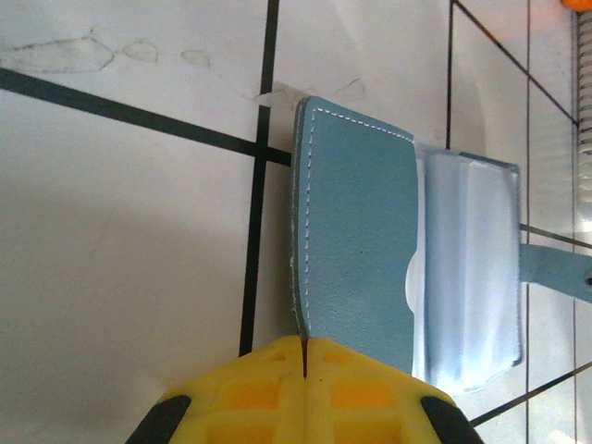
[request] my fingertips and the pale inner pocket at (x=472, y=268): how far apart? Answer in millimetres.
[reply] 94 millimetres from the fingertips.
